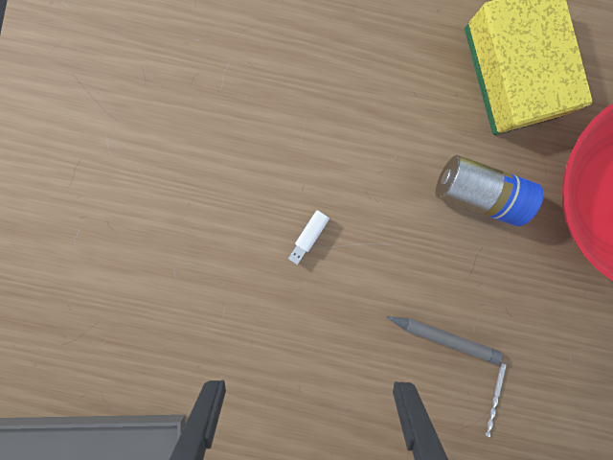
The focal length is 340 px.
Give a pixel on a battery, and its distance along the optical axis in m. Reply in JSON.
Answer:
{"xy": [488, 191], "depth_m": 0.230}

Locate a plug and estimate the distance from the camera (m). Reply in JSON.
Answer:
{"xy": [308, 236], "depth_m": 0.250}

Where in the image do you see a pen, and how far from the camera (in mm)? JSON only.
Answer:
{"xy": [448, 339], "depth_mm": 254}

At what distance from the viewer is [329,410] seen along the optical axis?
0.265 m

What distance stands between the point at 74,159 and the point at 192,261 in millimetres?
118

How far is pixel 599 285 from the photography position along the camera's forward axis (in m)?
0.265

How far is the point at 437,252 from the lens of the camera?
263 millimetres

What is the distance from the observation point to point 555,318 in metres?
0.265

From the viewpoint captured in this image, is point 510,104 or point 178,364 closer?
point 510,104

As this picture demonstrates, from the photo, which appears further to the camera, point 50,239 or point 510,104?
point 50,239

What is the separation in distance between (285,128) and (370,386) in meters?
0.208

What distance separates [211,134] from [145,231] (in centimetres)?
8.9

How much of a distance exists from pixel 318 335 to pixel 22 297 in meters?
0.227

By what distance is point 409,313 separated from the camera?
0.866ft

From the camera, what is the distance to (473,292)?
0.264 meters

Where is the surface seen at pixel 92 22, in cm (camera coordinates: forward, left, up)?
(25.7, 16.1, 15.6)

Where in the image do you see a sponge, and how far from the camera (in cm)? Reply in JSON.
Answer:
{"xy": [527, 62], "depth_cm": 23.1}

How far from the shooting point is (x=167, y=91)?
10.19 inches

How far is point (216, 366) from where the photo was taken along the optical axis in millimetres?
263

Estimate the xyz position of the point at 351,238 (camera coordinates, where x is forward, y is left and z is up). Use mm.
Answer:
(262, -34, -6)
